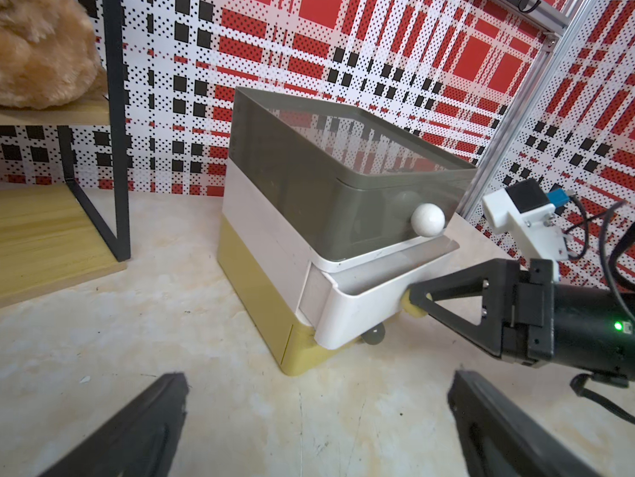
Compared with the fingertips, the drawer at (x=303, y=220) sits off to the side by 0.4in to the left.
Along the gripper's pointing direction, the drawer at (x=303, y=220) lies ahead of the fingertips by 5.9in.
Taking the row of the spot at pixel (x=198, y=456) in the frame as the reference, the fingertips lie above it.
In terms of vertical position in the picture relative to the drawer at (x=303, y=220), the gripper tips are further down.
